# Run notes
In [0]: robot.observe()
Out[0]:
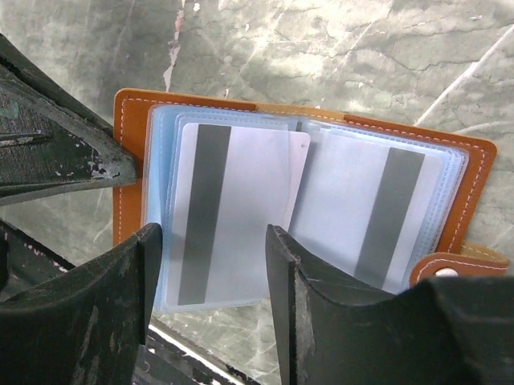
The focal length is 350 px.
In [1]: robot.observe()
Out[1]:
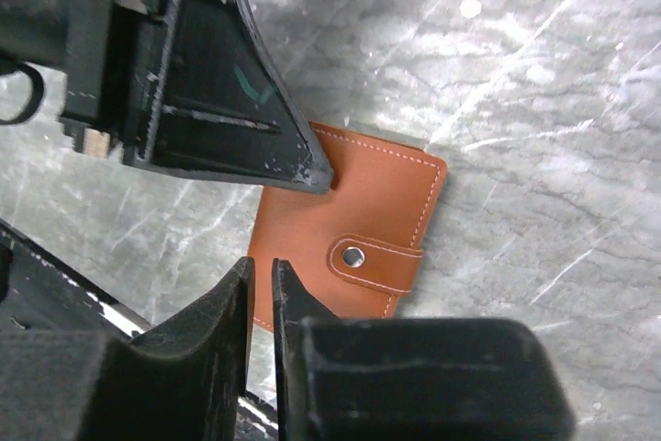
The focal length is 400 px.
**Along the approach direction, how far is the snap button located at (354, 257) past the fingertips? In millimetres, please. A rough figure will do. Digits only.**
23

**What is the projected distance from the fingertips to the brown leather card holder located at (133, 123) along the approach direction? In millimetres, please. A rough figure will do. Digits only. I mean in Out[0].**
30

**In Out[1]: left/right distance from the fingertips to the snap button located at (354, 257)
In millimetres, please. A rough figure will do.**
right: 40

